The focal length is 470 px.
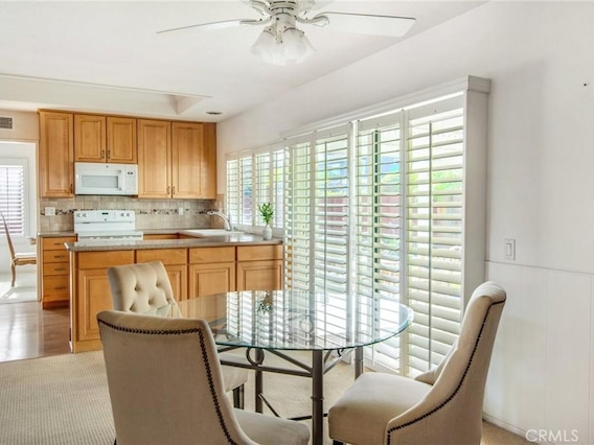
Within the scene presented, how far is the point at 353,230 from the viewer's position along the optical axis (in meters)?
3.63

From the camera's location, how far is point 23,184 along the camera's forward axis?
8.05 metres

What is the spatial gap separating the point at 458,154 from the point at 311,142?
169 centimetres

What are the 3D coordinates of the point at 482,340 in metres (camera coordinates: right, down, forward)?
(0.65, 0.41, 1.68)

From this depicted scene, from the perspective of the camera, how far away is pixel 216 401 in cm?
137

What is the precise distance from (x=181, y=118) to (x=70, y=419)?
4503 mm

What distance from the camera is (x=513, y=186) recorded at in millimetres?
2532

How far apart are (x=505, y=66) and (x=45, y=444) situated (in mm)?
3126

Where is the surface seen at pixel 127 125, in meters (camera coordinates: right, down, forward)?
(-2.24, -1.27, 6.21)

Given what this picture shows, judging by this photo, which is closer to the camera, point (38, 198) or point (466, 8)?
point (466, 8)

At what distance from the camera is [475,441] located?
1.78m

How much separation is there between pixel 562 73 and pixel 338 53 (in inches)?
65.3

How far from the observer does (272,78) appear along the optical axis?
14.0 ft

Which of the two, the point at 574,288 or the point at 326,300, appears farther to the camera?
the point at 326,300

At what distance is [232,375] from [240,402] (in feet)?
0.90

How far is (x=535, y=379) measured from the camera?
2416mm

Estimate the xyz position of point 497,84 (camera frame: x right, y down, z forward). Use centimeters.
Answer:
(109, -76, 262)

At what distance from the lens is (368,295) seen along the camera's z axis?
3.45m

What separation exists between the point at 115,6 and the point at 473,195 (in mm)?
2281

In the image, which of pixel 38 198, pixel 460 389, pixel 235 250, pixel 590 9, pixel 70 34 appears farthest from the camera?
pixel 38 198

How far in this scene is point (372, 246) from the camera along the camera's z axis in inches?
133

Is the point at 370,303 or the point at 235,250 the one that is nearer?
the point at 370,303

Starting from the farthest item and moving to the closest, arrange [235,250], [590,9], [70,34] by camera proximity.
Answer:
[235,250] → [70,34] → [590,9]
